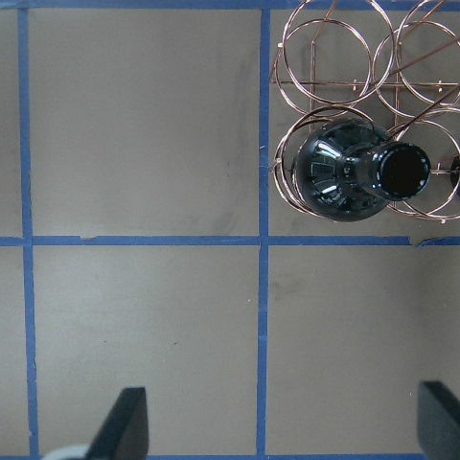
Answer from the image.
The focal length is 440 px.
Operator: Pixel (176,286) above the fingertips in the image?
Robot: Yes.
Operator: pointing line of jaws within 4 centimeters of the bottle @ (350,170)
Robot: no
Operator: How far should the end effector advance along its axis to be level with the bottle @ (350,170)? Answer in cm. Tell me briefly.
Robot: Approximately 11.2 centimeters.
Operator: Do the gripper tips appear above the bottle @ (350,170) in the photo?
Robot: No.
